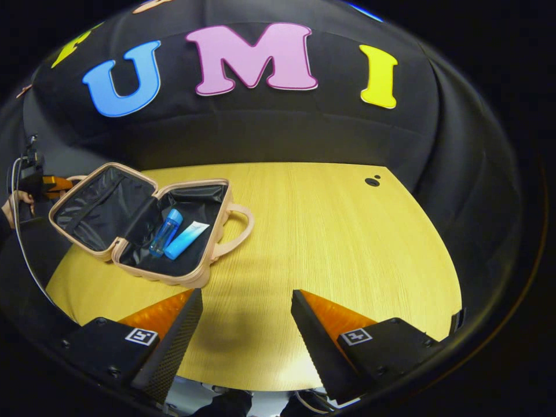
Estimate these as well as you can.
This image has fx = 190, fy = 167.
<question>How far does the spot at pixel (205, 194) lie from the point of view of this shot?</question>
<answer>Maybe 475 mm.</answer>
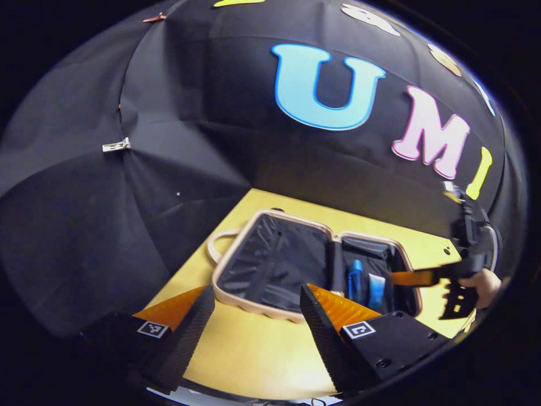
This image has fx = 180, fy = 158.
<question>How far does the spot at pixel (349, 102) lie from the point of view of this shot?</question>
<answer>Maybe 408 mm.</answer>
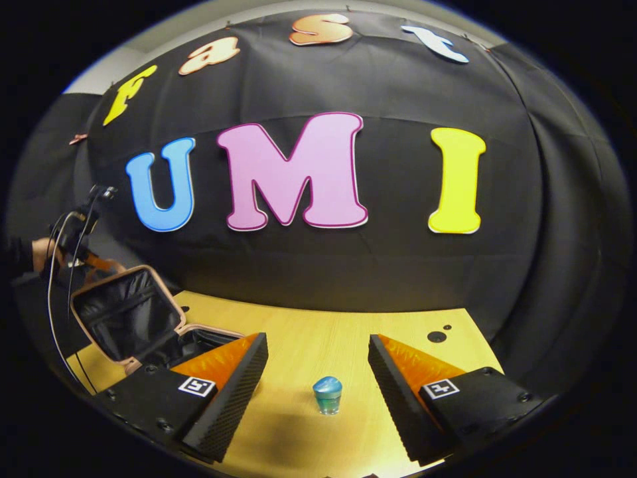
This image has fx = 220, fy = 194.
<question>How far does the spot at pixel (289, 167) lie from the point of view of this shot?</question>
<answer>Maybe 450 mm.</answer>
